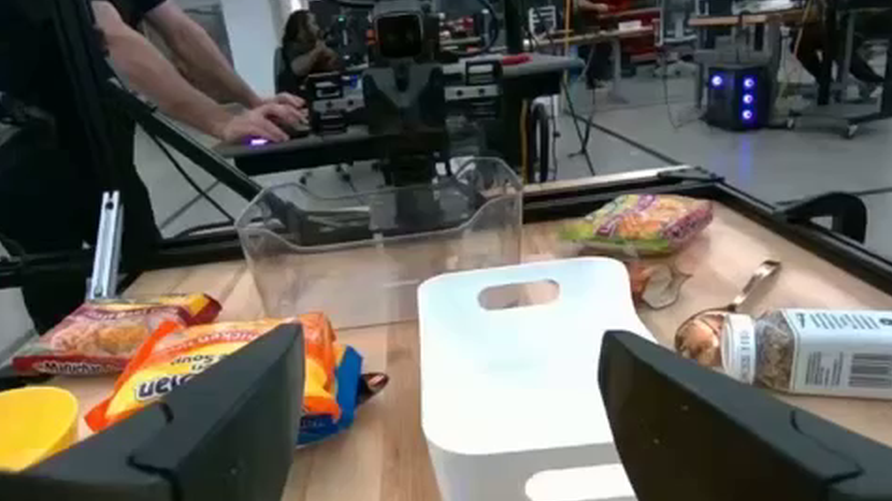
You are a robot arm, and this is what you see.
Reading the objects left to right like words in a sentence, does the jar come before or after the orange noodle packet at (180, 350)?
after
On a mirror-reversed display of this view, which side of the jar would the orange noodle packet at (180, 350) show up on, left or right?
right
